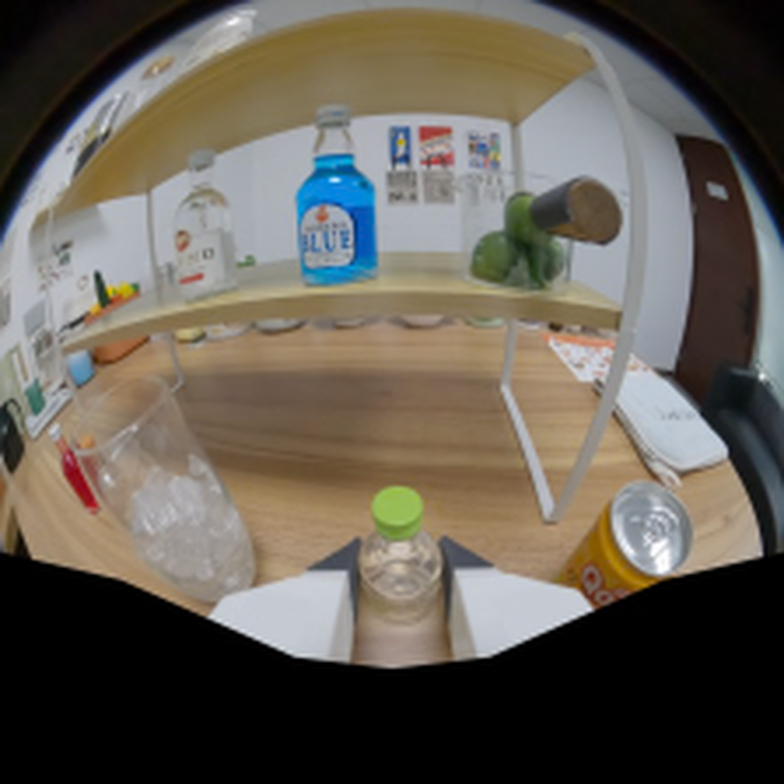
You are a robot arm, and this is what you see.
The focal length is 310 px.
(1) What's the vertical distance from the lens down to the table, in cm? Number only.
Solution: 18.4
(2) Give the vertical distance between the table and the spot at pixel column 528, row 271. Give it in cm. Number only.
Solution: 16.9
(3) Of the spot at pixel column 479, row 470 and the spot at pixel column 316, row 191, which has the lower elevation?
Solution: spot at pixel column 479, row 470
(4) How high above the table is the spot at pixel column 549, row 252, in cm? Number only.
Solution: 17.8
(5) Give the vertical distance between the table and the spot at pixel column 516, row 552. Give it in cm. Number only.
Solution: 0.0
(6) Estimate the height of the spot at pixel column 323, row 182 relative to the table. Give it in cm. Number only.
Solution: 21.0
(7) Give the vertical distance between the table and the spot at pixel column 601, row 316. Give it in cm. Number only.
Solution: 15.4
